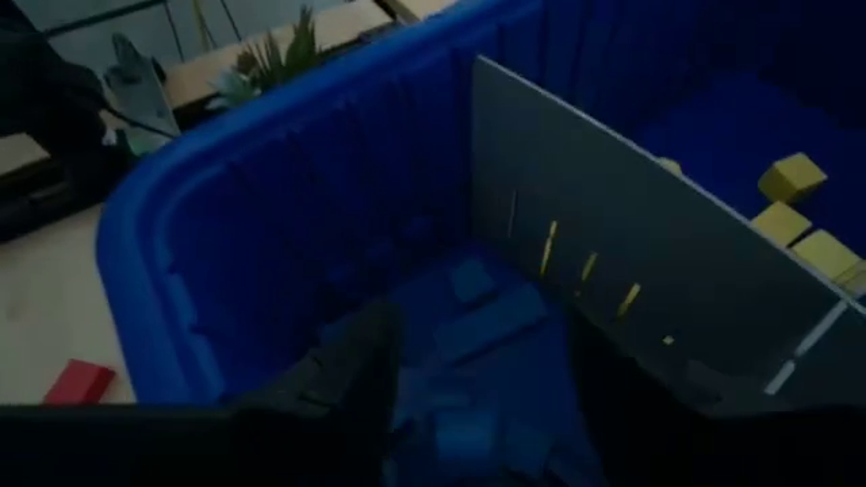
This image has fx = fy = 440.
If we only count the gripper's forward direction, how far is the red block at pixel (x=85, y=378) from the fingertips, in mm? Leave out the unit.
182

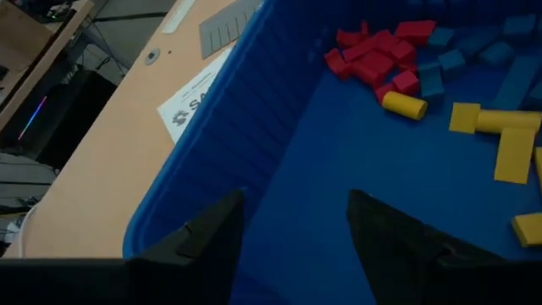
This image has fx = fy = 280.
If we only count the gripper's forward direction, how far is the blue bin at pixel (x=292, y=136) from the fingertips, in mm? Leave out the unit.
413

